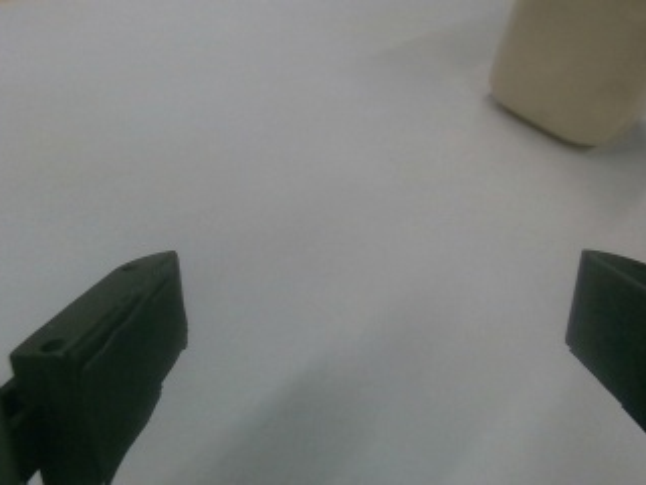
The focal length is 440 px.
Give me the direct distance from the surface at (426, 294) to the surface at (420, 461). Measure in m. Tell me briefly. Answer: Estimated: 0.062 m.
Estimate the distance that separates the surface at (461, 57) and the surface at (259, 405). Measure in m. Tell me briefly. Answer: Roughly 0.271 m in a straight line.
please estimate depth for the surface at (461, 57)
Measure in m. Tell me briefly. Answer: About 0.304 m from the camera.
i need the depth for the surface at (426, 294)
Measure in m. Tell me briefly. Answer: Looks like 0.172 m.
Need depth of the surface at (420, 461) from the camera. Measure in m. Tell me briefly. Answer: About 0.132 m.
